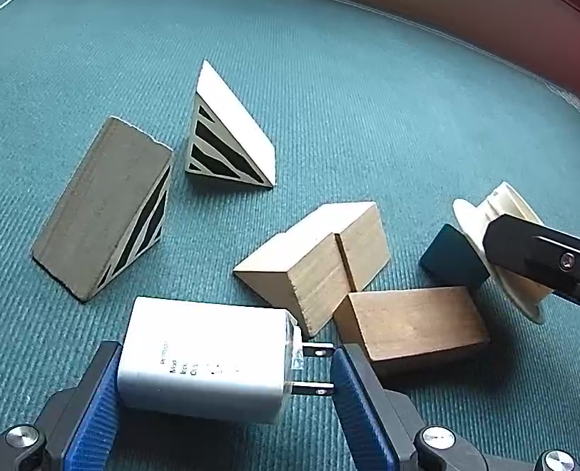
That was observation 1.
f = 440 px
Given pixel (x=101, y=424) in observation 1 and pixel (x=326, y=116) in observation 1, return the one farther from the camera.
Pixel (x=326, y=116) in observation 1.
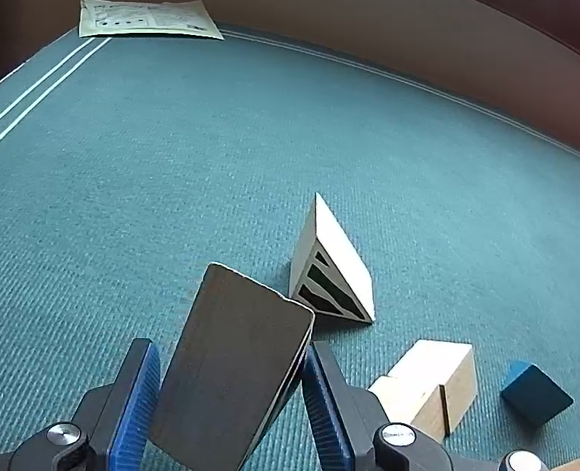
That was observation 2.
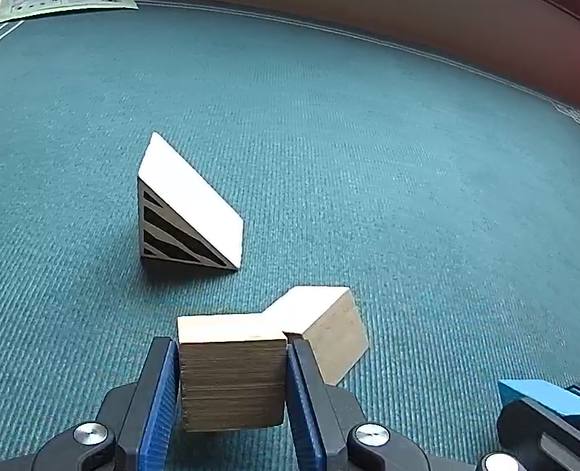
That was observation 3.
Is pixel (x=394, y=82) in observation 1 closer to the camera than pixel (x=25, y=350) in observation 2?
No.
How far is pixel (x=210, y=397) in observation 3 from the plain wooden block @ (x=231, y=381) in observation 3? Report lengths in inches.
0.3 inches.
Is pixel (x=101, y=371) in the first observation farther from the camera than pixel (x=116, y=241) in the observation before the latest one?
No.
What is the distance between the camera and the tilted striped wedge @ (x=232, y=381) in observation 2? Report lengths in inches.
4.1 inches.
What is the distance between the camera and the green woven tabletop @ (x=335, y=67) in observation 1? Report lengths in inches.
12.2 inches.
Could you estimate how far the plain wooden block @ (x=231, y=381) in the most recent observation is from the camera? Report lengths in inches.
4.5 inches.
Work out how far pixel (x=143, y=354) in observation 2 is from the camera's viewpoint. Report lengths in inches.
4.2 inches.
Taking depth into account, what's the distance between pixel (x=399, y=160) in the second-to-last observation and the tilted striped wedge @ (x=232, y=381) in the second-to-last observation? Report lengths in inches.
9.9 inches.
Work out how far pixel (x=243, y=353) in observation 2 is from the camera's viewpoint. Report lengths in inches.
4.1 inches.
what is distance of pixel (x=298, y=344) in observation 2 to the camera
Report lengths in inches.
3.9 inches.
